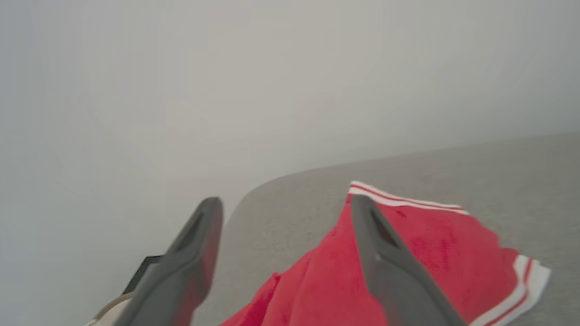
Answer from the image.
Input: Length of the straight line joining the spot at pixel (532, 30) and the spot at pixel (501, 164), in m?
Output: About 0.275 m, straight-line.
Input: Give me the depth of the spot at pixel (501, 164). [m]
Output: Approximately 0.396 m.
Input: I'd like to know how much farther the spot at pixel (339, 144) is than the spot at pixel (449, 12) from where the camera is. [m]
Output: Estimated 0.140 m.
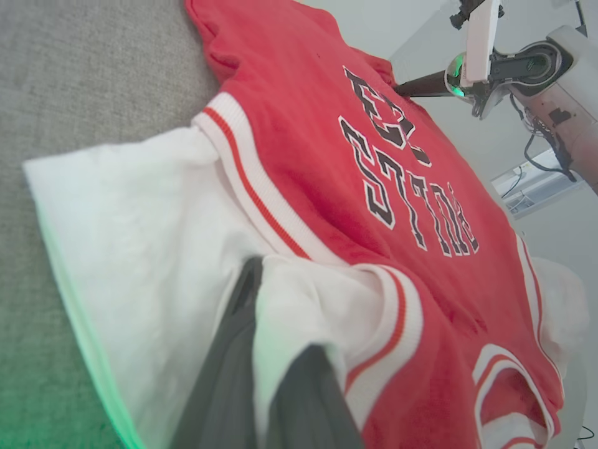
Input: Length of the straight line joining the garment at (308, 156) and the spot at pixel (408, 180), in m?
Output: About 0.119 m, straight-line.
Input: Give me the depth of the spot at pixel (204, 202). [m]
Output: Approximately 0.094 m.
Input: I'd like to know how much farther the spot at pixel (408, 180) is than the spot at pixel (139, 144) from where the camera is. [m]
Output: Estimated 0.125 m.
